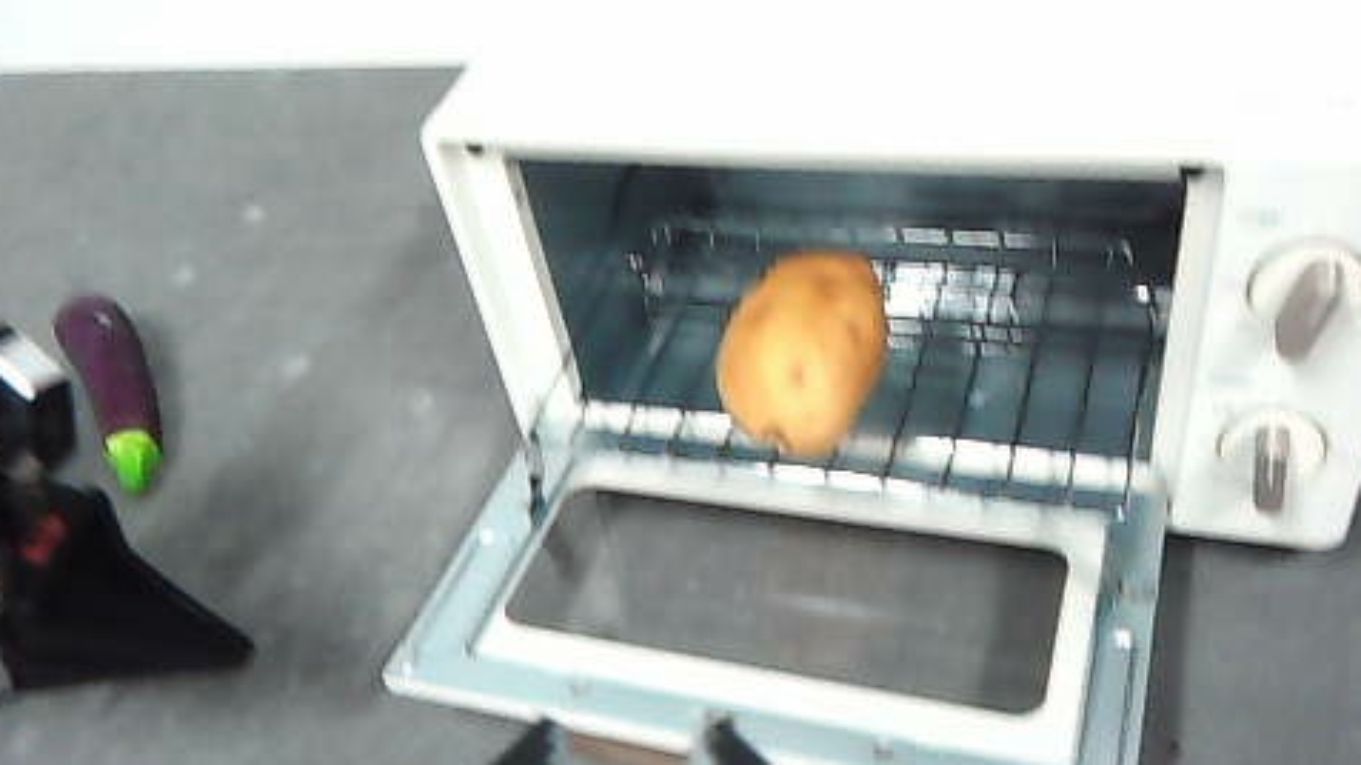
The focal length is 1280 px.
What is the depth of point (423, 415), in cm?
70.5
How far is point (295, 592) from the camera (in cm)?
62.9
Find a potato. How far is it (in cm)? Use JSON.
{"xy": [800, 361], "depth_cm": 49.1}
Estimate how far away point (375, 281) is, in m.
0.800
